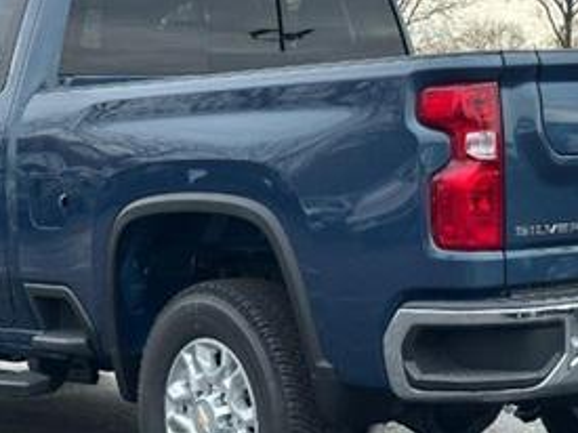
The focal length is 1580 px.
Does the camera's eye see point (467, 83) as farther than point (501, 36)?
No

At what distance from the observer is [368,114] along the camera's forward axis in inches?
170

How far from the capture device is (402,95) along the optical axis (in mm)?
4221

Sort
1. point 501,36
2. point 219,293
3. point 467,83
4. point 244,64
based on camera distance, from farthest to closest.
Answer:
point 501,36, point 244,64, point 219,293, point 467,83

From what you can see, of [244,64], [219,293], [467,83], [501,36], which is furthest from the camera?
[501,36]

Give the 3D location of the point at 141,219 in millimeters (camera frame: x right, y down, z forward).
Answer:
(-477, 10, 5140)

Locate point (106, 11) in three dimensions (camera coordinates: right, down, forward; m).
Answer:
(-0.68, -0.76, 5.93)

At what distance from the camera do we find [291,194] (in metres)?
4.54

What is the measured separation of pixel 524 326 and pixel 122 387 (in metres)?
1.78

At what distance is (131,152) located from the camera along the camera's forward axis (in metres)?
5.08

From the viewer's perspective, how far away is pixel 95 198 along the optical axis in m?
5.22

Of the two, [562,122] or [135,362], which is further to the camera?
[135,362]

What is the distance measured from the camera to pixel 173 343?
5041 mm

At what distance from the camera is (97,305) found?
17.5 ft

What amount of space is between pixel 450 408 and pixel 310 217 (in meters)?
0.74

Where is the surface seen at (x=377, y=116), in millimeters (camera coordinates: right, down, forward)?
(239, -270, 4287)

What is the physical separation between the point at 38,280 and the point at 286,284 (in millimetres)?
1219

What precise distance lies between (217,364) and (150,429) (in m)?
0.37

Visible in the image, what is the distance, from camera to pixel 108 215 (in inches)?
204

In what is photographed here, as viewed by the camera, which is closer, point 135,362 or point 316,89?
point 316,89

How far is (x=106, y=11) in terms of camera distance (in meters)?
5.93

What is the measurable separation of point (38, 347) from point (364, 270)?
1.71 metres

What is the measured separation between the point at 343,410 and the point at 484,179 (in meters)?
0.83
